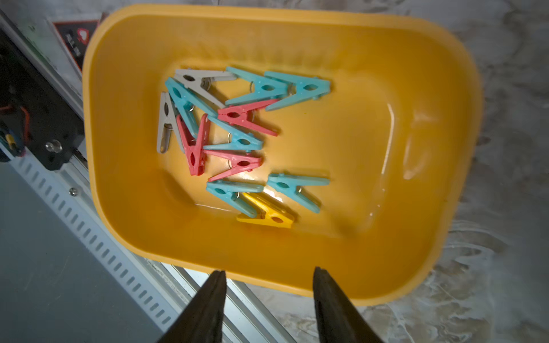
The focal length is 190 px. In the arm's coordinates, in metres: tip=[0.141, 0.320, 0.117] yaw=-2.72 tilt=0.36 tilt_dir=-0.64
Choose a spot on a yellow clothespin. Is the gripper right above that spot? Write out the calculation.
Yellow clothespin: at (275, 216)
Going straight down, the gripper lands at: (289, 210)
Offset right in the picture ~ -0.013 m
Offset up in the picture ~ -0.004 m
Picture right, in the arm's axes = (cos(yaw), sin(yaw)) = (cos(-2.72), sin(-2.72)) = (-0.912, -0.409)
Picture up, in the arm's axes = (-sin(yaw), cos(yaw)) = (0.409, -0.912)
Move = offset right * picture right + offset up * picture up = -0.013 * (-0.912, -0.409) + (-0.004) * (0.409, -0.912) = (0.010, 0.009) m
Goal = tip + move = (0.141, 0.320) + (0.010, 0.009) = (0.151, 0.329) m
Length of the move = sqrt(0.010**2 + 0.009**2) = 0.013 m
Lined up (within 0.02 m)? 0.013 < 0.02, so yes
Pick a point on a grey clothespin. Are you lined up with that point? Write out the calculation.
Grey clothespin: at (193, 79)
Going straight down, the gripper lands at: (289, 210)
Offset right in the picture ~ -0.089 m
Offset up in the picture ~ 0.114 m
Picture right, in the arm's axes = (cos(yaw), sin(yaw)) = (cos(-2.72), sin(-2.72)) = (-0.912, -0.409)
Picture up, in the arm's axes = (-sin(yaw), cos(yaw)) = (0.409, -0.912)
Move = offset right * picture right + offset up * picture up = -0.089 * (-0.912, -0.409) + 0.114 * (0.409, -0.912) = (0.128, -0.068) m
Goal = tip + move = (0.141, 0.320) + (0.128, -0.068) = (0.269, 0.252) m
Length of the move = sqrt(0.128**2 + (-0.068)**2) = 0.145 m
Lined up (within 0.02 m)? 0.145 >= 0.02, so no
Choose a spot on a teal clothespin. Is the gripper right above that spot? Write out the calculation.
Teal clothespin: at (226, 189)
Going straight down, the gripper lands at: (289, 210)
Offset right in the picture ~ -0.061 m
Offset up in the picture ~ 0.018 m
Picture right, in the arm's axes = (cos(yaw), sin(yaw)) = (cos(-2.72), sin(-2.72)) = (-0.912, -0.409)
Picture up, in the arm's axes = (-sin(yaw), cos(yaw)) = (0.409, -0.912)
Move = offset right * picture right + offset up * picture up = -0.061 * (-0.912, -0.409) + 0.018 * (0.409, -0.912) = (0.063, 0.009) m
Goal = tip + move = (0.141, 0.320) + (0.063, 0.009) = (0.204, 0.329) m
Length of the move = sqrt(0.063**2 + 0.009**2) = 0.064 m
Lined up (within 0.02 m)? 0.064 >= 0.02, so no
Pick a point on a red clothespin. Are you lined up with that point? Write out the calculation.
Red clothespin: at (235, 115)
Going straight down, the gripper lands at: (289, 210)
Offset right in the picture ~ -0.051 m
Offset up in the picture ~ 0.084 m
Picture right, in the arm's axes = (cos(yaw), sin(yaw)) = (cos(-2.72), sin(-2.72)) = (-0.912, -0.409)
Picture up, in the arm's axes = (-sin(yaw), cos(yaw)) = (0.409, -0.912)
Move = offset right * picture right + offset up * picture up = -0.051 * (-0.912, -0.409) + 0.084 * (0.409, -0.912) = (0.081, -0.056) m
Goal = tip + move = (0.141, 0.320) + (0.081, -0.056) = (0.222, 0.264) m
Length of the move = sqrt(0.081**2 + (-0.056)**2) = 0.098 m
Lined up (within 0.02 m)? 0.098 >= 0.02, so no
